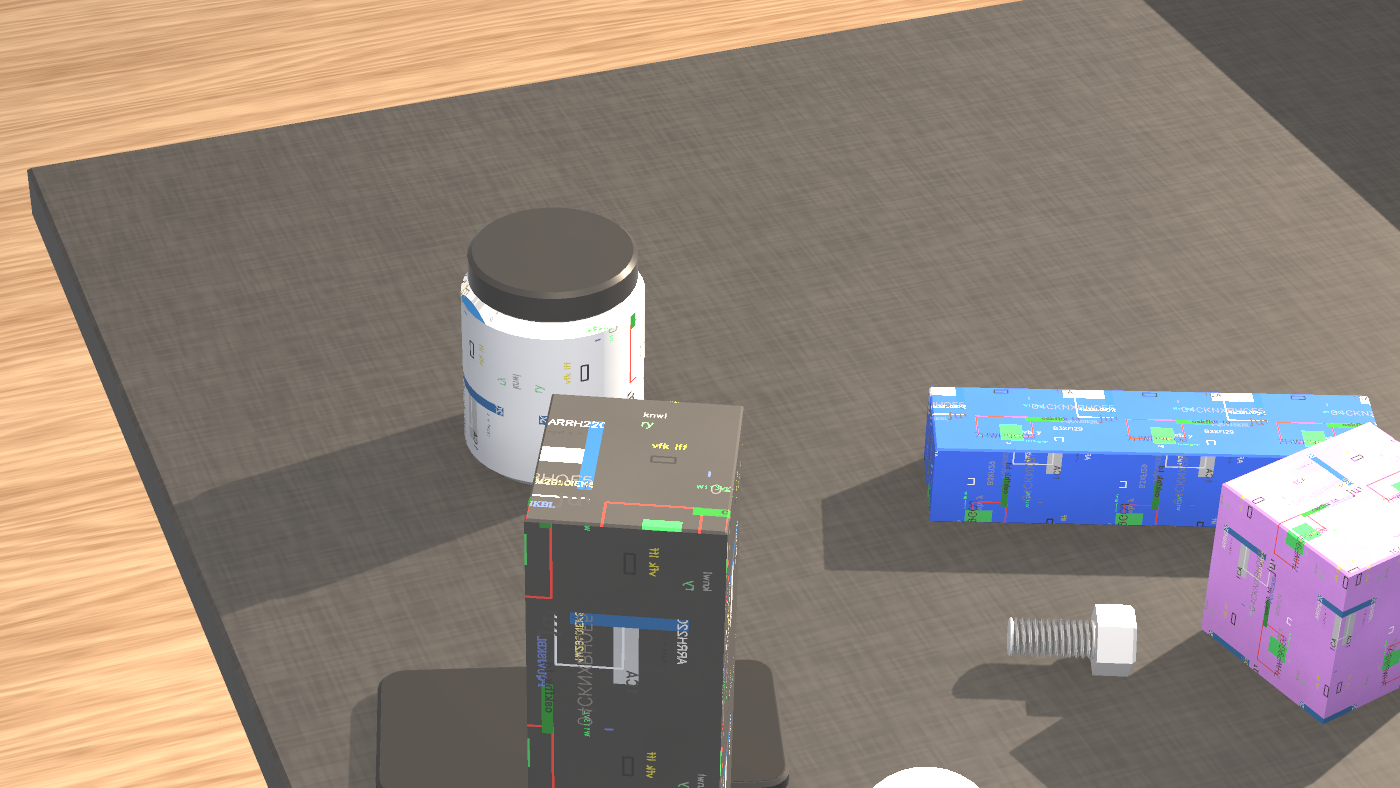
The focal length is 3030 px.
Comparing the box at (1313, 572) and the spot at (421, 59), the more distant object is the spot at (421, 59).
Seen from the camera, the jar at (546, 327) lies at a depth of 4 feet.
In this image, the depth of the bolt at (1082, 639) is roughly 4 feet.
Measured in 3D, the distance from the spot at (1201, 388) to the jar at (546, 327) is 1 foot.
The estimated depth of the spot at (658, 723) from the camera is 3 feet.
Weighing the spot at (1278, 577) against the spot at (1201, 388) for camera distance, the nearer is the spot at (1278, 577).
